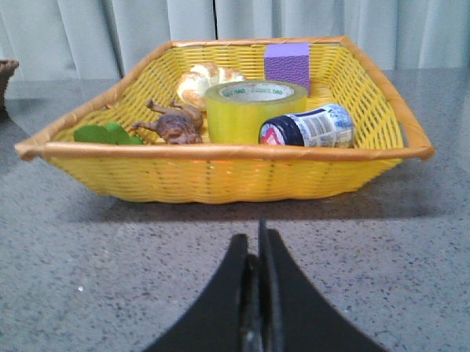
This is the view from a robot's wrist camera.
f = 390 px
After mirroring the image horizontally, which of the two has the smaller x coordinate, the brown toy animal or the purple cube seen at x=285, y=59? the purple cube
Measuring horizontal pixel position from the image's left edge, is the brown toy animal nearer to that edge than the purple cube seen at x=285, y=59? yes
